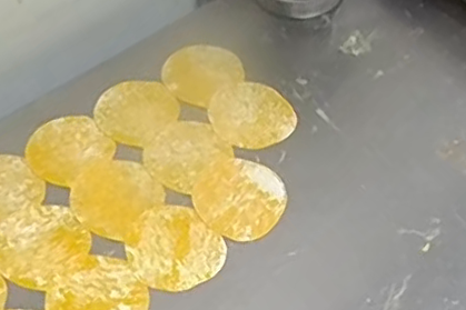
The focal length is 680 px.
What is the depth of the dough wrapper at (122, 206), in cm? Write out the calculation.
Opposite edges: (80, 170), (142, 220)
Physical size ≈ 7.2 cm
Size in pixels = √((142 − 80)² + (220 − 170)²) = 80 px
Depth = focal length × physical size ÷ size in pixels = 680 × 7.2 ÷ 80 = 61.2 cm
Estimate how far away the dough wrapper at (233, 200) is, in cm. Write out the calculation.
Opposite edges: (191, 200), (287, 200)
Physical size ≈ 8.8 cm
Size in pixels = 287 − 191 = 96 px
Depth = focal length × physical size ÷ size in pixels = 680 × 8.8 ÷ 96 = 62.3 cm
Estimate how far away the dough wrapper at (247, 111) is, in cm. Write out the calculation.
Opposite edges: (207, 116), (297, 116)
Physical size ≈ 8.9 cm
Size in pixels = 297 − 207 = 90 px
Depth = focal length × physical size ÷ size in pixels = 680 × 8.9 ÷ 90 = 67.2 cm
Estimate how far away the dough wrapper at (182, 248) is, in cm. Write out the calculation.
Opposite edges: (146, 212), (213, 277)
Physical size ≈ 8.2 cm
Size in pixels = √((213 − 146)² + (277 − 212)²) = 93 px
Depth = focal length × physical size ÷ size in pixels = 680 × 8.2 ÷ 93 = 60.0 cm
